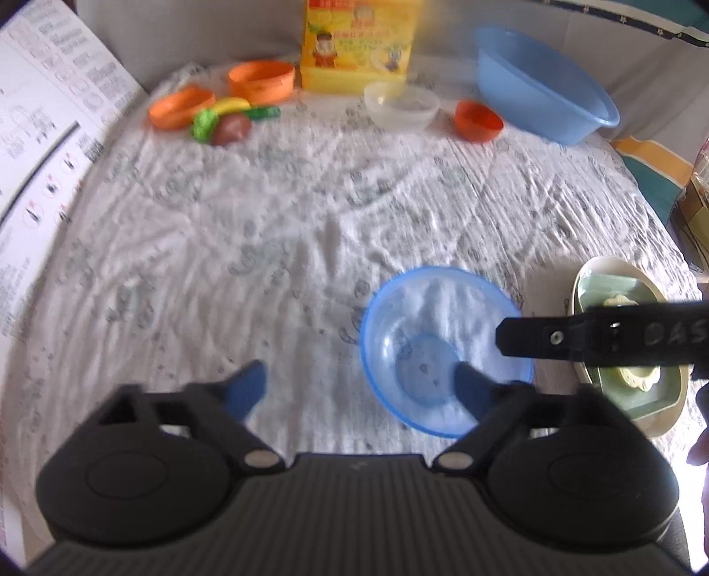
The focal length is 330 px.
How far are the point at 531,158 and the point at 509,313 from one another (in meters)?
0.298

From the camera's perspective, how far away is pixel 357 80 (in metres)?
0.382

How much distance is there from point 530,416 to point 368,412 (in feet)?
0.418

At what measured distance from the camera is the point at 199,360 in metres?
0.196

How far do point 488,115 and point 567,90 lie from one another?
0.896ft

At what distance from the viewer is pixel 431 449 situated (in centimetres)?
18.1

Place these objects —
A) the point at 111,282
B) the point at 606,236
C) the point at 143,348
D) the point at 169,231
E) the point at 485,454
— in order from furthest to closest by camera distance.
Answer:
the point at 606,236 → the point at 169,231 → the point at 111,282 → the point at 143,348 → the point at 485,454

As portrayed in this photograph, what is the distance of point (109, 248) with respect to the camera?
0.775 ft

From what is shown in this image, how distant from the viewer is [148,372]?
0.611ft

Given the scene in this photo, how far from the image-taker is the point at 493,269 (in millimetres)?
263

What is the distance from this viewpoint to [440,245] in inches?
10.60

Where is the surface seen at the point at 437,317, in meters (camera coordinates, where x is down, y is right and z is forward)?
(0.024, 0.057, 0.232)

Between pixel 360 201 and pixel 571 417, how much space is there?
0.807 feet

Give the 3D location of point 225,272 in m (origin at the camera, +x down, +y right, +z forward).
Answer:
(-0.009, -0.099, 0.234)

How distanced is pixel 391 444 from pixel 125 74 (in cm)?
72.2

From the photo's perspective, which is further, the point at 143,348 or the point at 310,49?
the point at 310,49

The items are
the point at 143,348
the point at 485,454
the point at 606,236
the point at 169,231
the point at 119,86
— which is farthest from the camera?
the point at 119,86

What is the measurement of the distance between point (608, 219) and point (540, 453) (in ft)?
1.373

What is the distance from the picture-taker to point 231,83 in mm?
349

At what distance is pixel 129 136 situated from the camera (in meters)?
0.325

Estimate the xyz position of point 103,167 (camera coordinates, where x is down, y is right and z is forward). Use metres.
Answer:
(-0.147, -0.318, 0.301)

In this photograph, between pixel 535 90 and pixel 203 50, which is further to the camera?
pixel 203 50

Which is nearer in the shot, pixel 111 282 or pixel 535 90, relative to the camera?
pixel 111 282
